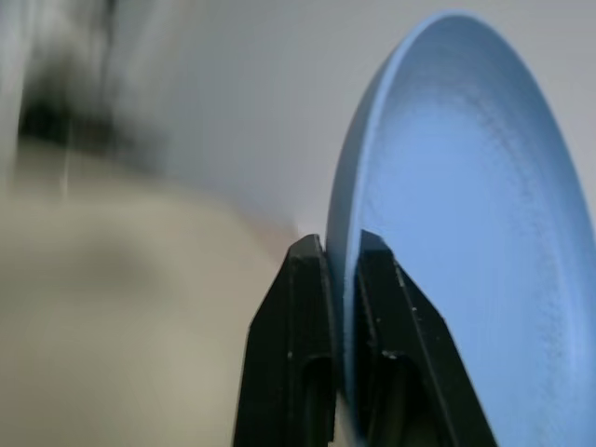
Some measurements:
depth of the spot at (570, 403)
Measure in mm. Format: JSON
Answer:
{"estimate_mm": 172}
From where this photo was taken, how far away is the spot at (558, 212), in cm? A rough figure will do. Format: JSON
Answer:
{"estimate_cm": 20}
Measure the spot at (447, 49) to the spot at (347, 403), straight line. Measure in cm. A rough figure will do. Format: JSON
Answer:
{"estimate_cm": 13}
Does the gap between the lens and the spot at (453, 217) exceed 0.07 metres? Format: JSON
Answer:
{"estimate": true}
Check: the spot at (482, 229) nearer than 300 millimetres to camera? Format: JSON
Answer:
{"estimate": true}
